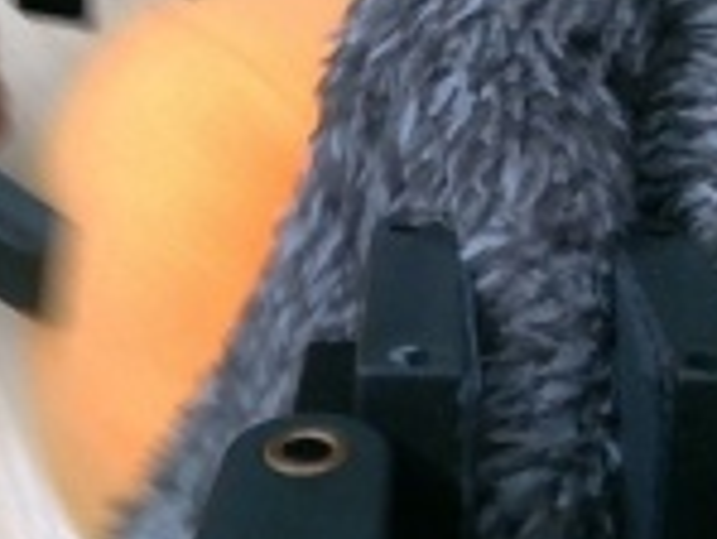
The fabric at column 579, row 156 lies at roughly 3.4 inches from the camera.
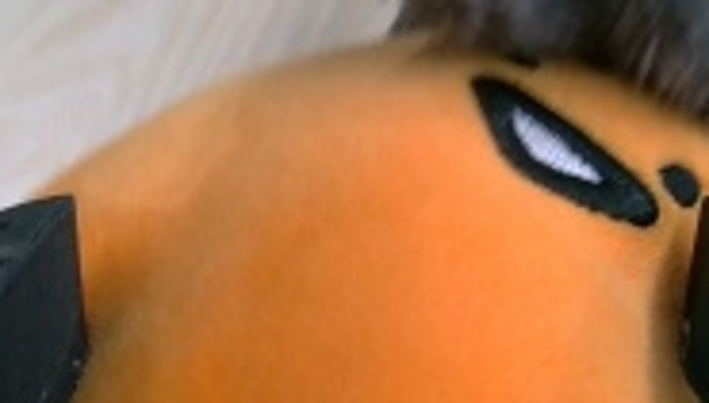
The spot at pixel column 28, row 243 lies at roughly 3.3 inches from the camera.
